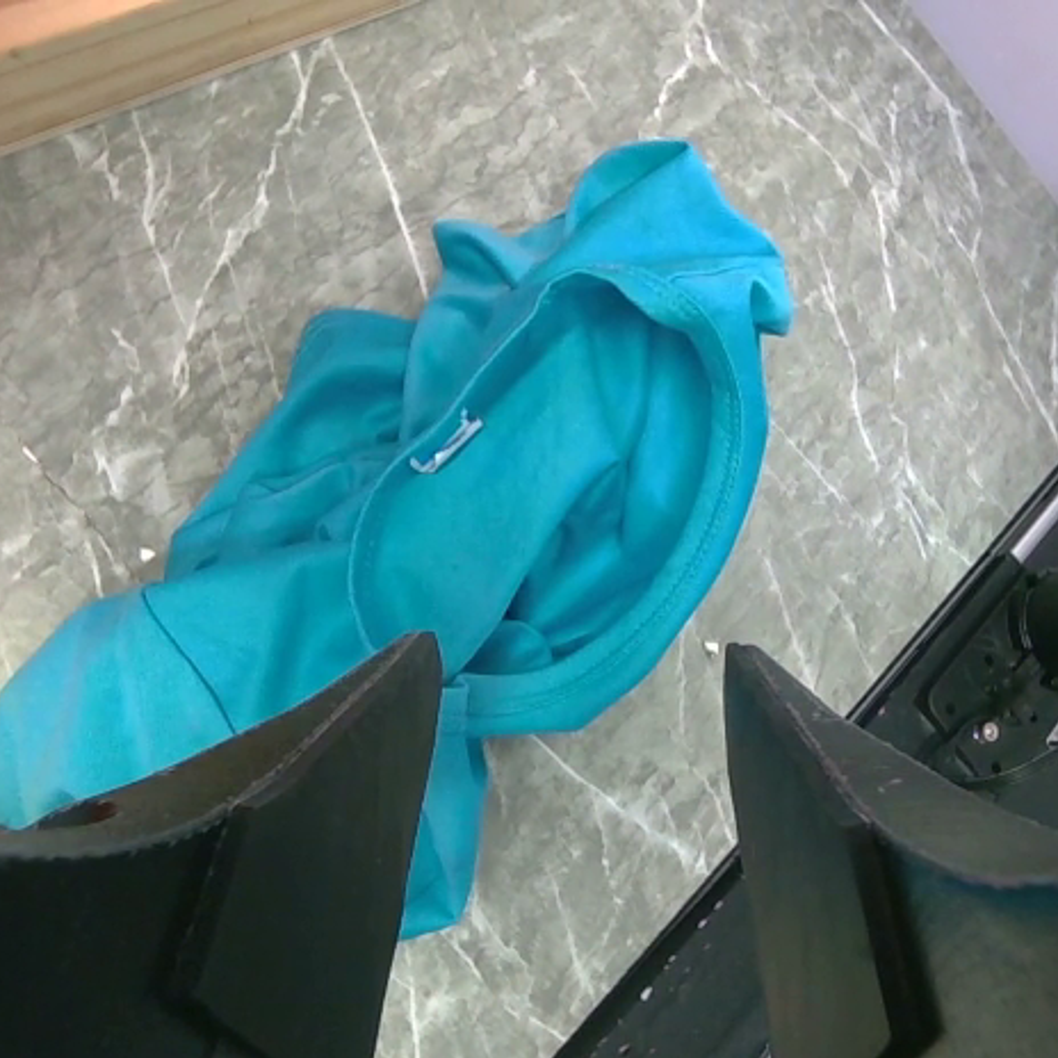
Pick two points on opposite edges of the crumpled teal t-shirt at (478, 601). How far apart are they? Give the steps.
True size: about 17.4 cm
Edge pixels: (262, 421), (605, 708)
Size in the image = sqrt((605 - 262)^2 + (708 - 421)^2) = 447 px
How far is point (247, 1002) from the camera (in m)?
0.075
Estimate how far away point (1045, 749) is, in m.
0.479
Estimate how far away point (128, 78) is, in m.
0.364
